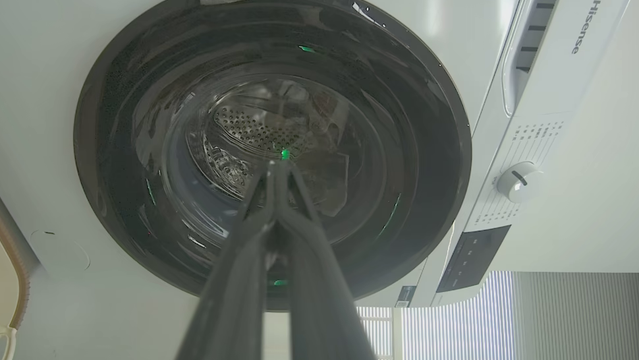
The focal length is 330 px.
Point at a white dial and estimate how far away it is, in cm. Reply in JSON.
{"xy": [520, 180], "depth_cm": 43.1}
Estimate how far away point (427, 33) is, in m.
0.35
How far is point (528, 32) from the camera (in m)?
0.35
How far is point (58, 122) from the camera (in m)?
0.43
